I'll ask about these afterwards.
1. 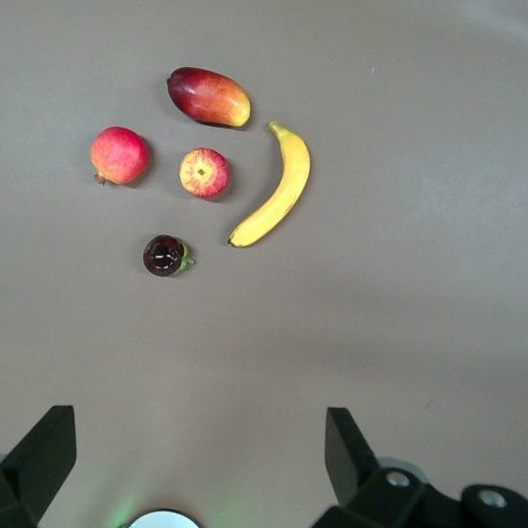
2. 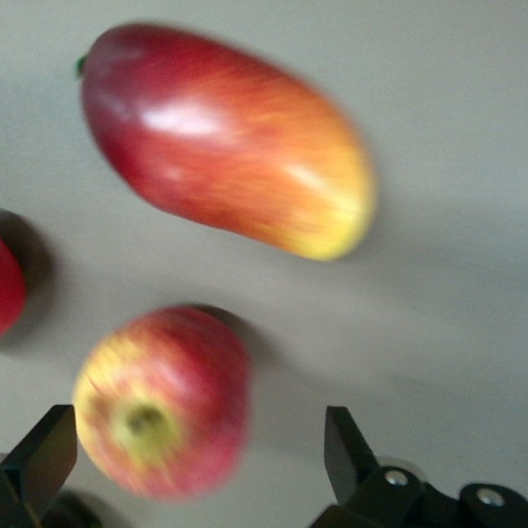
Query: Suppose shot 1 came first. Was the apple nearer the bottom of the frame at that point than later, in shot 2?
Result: No.
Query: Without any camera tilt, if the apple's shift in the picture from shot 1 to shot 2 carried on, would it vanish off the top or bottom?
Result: Bottom.
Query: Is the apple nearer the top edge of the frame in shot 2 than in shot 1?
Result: No.
